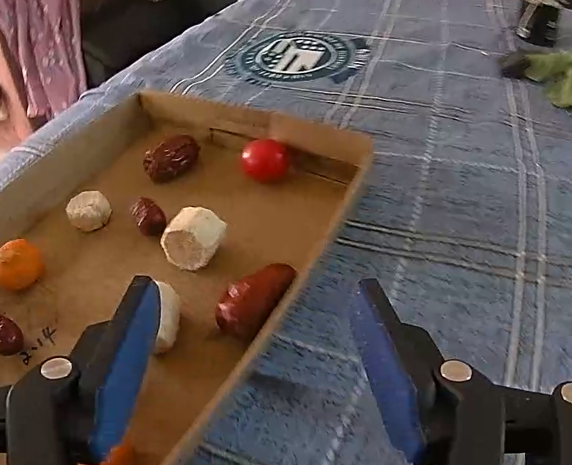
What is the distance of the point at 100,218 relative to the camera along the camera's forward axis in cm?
25.9

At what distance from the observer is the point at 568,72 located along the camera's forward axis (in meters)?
0.348

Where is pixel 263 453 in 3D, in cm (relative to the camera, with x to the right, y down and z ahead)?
(-0.8, 9.8, 17.1)

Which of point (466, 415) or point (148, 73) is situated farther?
point (148, 73)

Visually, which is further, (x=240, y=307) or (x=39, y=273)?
(x=39, y=273)

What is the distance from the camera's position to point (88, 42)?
47.67 inches

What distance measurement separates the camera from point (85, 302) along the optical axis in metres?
0.222

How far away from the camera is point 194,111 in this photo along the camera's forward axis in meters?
0.310

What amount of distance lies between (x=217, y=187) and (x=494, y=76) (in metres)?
0.298

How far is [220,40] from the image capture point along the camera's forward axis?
466 mm

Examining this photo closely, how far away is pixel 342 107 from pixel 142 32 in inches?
49.27

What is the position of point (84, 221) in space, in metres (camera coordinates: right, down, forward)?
(-0.130, -0.004, 0.254)

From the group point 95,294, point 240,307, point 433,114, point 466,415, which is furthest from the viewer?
point 433,114

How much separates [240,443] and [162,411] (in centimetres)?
3.9

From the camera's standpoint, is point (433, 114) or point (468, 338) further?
point (433, 114)

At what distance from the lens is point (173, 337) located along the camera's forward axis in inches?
7.74

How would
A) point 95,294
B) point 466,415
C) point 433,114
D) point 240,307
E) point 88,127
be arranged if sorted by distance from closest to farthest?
point 466,415
point 240,307
point 95,294
point 88,127
point 433,114

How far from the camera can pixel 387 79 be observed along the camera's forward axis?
0.380m

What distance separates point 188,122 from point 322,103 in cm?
11.8

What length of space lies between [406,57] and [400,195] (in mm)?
213

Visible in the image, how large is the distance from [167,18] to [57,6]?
423 millimetres

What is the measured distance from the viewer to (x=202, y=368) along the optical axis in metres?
0.196

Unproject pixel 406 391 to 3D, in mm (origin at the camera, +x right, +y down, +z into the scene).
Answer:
(24, 32, 78)
